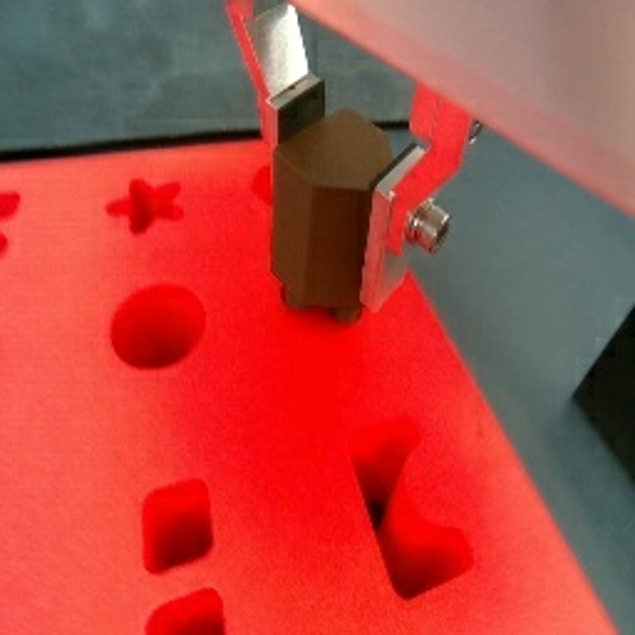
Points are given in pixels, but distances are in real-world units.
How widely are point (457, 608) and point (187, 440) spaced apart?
0.084 metres

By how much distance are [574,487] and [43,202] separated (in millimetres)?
269

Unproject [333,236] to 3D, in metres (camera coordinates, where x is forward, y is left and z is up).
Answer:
(0.126, -0.008, 0.020)

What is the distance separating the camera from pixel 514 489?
12.1cm

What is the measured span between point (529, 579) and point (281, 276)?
0.103 m

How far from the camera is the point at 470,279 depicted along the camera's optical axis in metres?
0.260

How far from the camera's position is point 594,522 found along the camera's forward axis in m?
0.171

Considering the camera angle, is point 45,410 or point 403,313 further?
point 403,313

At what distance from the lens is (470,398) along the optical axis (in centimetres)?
13.9

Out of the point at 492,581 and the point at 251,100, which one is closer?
the point at 492,581

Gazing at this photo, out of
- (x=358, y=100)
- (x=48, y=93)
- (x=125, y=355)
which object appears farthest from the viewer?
(x=358, y=100)

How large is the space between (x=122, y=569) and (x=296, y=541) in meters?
0.045

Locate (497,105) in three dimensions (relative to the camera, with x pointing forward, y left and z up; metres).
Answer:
(0.066, -0.032, 0.028)

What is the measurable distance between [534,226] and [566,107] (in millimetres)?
282

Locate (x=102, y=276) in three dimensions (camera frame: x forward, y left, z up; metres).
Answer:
(0.158, 0.085, 0.013)

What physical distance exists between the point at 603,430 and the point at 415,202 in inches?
6.48

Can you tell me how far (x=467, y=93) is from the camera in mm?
68

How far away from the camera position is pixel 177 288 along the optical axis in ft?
0.517

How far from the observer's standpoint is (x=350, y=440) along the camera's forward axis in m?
0.126

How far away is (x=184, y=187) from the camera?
198 mm

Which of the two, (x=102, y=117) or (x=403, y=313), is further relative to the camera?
(x=102, y=117)

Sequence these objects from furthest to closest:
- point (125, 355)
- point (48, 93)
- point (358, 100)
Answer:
point (358, 100)
point (48, 93)
point (125, 355)

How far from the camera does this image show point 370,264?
0.120 metres
